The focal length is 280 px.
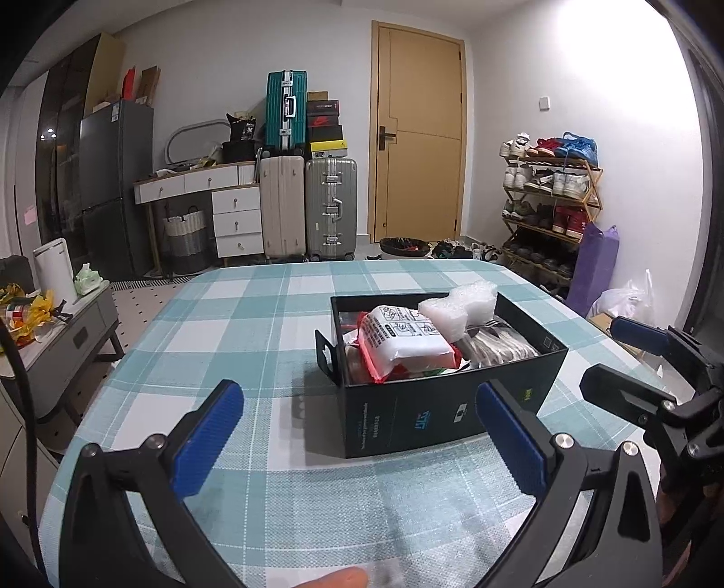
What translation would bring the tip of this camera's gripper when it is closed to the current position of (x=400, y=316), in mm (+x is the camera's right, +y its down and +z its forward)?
(27, -24, 56)

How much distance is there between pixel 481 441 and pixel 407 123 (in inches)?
99.18

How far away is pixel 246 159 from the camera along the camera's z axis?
5.244 ft

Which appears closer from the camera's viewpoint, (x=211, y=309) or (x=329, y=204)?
(x=211, y=309)

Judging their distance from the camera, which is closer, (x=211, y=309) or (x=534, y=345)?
(x=534, y=345)

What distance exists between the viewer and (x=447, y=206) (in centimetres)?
247.5

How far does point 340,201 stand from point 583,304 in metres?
1.60

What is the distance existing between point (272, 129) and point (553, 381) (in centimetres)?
194.5

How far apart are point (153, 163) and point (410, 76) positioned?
2362mm

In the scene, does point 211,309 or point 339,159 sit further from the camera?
point 339,159

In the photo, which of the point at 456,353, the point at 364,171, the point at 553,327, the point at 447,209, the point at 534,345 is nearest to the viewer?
the point at 456,353

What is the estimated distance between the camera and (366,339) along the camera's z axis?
6.87 inches

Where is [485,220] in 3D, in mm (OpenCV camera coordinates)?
(1122, -724, 2262)

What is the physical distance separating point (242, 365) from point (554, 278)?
1.64 meters

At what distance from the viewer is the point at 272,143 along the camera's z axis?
1.57 metres

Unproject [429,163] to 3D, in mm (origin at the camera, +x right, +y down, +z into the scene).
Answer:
(619, -1246, 2258)

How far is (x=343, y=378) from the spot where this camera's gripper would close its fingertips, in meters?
0.03

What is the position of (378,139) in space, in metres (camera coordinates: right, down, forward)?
(0.153, -1.365, 2.081)

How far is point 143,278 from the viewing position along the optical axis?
165.1cm

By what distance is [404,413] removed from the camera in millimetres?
161

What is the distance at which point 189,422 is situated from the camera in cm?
7.0

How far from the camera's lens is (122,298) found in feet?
4.52

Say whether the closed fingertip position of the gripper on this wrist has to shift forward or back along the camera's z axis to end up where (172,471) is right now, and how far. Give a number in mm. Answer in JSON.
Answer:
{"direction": "back", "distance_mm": 80}

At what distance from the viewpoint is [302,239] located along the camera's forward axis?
1.87 m

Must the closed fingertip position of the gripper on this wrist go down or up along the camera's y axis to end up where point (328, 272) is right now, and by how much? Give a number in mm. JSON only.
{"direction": "up", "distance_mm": 89}

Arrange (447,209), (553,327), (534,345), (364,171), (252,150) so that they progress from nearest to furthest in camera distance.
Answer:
(534,345) → (553,327) → (252,150) → (364,171) → (447,209)

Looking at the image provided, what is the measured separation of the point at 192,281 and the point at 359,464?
1.556 ft
